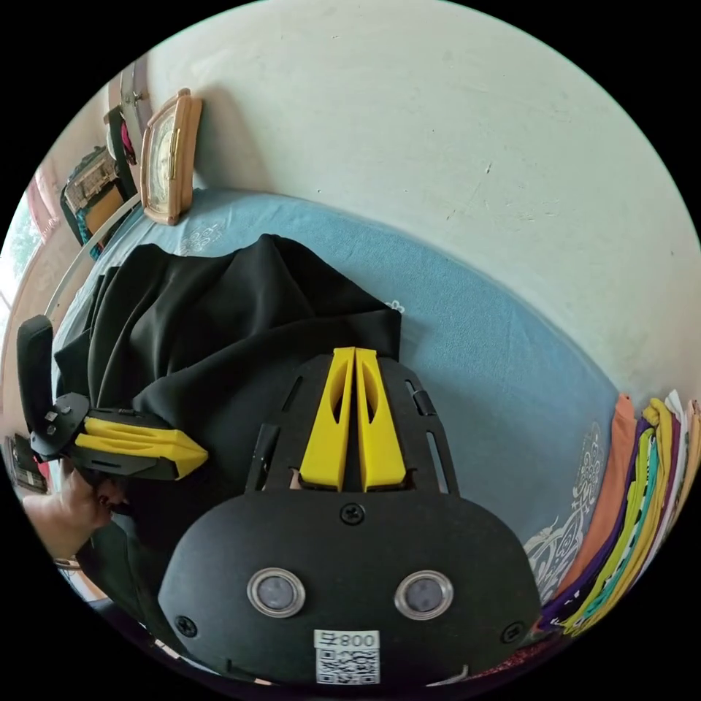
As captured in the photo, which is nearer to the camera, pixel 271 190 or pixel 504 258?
pixel 504 258

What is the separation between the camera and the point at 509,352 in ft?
0.711

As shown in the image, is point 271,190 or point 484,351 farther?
point 271,190

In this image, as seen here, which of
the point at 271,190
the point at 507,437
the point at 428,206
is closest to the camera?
the point at 507,437

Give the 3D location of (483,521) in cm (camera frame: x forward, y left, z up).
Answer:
(3.9, -3.7, -4.6)

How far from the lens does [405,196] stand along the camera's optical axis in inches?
10.10

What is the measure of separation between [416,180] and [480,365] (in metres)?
0.273

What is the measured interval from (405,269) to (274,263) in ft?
0.552

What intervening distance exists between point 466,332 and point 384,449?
8.27 inches

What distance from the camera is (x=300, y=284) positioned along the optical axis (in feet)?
0.654

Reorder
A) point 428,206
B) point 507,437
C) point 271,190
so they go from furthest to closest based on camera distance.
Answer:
point 271,190, point 428,206, point 507,437

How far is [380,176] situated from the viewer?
9.65 inches

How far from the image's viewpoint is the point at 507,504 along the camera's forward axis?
0.507 feet

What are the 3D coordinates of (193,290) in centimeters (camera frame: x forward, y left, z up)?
(18.2, 18.1, 7.4)

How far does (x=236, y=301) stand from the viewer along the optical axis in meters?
0.183

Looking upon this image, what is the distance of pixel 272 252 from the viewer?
0.605 ft

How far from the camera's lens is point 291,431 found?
0.234ft

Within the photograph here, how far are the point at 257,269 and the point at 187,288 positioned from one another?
0.305ft

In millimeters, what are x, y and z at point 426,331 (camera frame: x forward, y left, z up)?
(224, -82, 28)

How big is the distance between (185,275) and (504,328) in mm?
418

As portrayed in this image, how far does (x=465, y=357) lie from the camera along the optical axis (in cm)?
21.4

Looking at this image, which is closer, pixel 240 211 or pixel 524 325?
pixel 524 325

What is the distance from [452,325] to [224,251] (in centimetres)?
37.2
